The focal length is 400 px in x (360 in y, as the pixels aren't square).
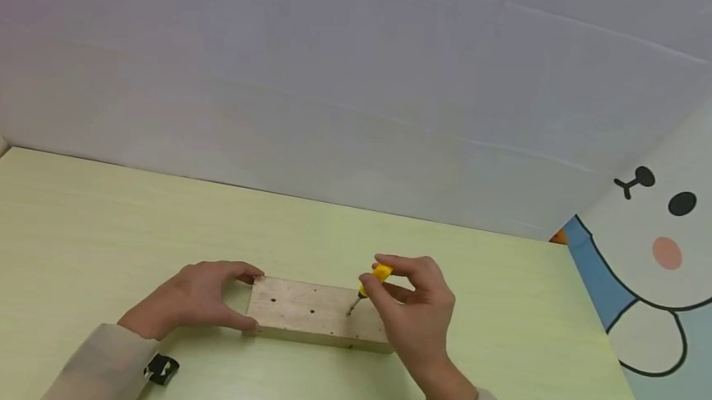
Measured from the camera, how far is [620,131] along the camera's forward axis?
0.605m

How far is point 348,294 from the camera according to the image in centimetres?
53.7

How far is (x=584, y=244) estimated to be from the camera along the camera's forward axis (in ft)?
2.386

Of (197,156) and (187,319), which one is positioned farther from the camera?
(197,156)

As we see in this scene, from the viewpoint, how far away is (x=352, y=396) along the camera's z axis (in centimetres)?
47.2

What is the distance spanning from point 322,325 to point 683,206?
0.527 metres

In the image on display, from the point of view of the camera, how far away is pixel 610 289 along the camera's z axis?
64.7 cm

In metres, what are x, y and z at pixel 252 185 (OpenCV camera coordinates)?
(-0.172, -0.027, 0.654)

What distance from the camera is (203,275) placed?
0.448 m

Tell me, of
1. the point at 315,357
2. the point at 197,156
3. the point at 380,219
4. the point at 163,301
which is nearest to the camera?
the point at 163,301

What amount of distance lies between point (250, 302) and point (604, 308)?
56.3 cm

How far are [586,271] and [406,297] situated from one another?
44.4cm

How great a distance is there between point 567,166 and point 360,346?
0.458 meters

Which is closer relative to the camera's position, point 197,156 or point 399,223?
point 197,156

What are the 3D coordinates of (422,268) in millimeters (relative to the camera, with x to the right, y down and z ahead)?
(64, 73, 385)

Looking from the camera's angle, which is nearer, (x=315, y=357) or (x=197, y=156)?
(x=315, y=357)

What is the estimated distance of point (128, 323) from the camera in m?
0.384

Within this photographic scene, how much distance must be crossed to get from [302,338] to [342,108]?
348mm

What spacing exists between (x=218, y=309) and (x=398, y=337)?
199 millimetres

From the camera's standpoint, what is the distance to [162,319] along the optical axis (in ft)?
1.299

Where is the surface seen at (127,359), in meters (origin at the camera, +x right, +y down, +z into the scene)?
(-0.213, 0.164, 0.351)

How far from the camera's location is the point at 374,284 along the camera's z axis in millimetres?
398

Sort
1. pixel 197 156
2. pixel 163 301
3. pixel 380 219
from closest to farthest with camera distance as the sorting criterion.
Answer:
pixel 163 301 < pixel 197 156 < pixel 380 219
